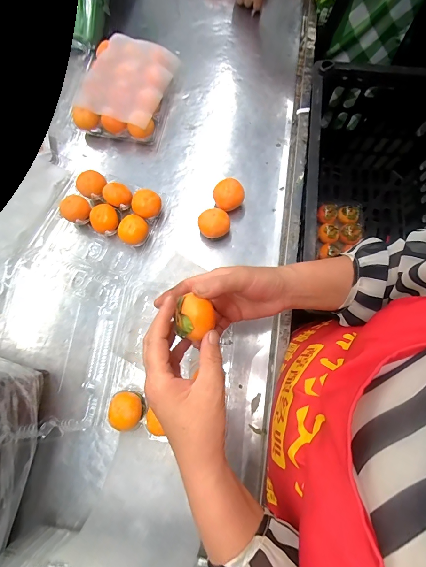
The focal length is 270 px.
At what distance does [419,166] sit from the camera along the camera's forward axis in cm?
69.2

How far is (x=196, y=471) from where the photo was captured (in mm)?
225

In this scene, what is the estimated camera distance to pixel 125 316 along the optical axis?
443mm

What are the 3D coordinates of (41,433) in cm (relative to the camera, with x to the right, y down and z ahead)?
(-20.6, 18.1, 33.0)

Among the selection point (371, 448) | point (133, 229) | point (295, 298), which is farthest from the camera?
point (133, 229)

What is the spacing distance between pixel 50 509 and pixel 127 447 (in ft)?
0.425

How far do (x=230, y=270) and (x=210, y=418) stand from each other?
15.6 centimetres

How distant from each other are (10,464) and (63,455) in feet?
0.288

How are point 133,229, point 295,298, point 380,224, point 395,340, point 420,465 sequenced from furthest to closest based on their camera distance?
point 380,224
point 133,229
point 295,298
point 395,340
point 420,465

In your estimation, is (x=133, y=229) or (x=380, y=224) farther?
(x=380, y=224)

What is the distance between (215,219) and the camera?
456 mm

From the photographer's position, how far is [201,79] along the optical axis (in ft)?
1.916

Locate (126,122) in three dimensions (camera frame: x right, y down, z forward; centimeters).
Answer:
(-16.2, -30.0, 51.2)

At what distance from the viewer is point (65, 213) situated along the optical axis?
466 millimetres

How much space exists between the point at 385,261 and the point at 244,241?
0.760 ft

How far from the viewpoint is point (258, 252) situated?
18.89 inches

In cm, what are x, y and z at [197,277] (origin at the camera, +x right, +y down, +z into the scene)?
(-1.8, -0.7, 32.9)

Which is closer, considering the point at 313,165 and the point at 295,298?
the point at 295,298

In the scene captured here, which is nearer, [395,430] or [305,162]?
[395,430]

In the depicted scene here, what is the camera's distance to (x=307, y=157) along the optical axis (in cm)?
49.1

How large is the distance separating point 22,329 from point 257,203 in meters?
0.455

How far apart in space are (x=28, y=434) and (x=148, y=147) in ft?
1.657

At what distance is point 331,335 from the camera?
1.111ft
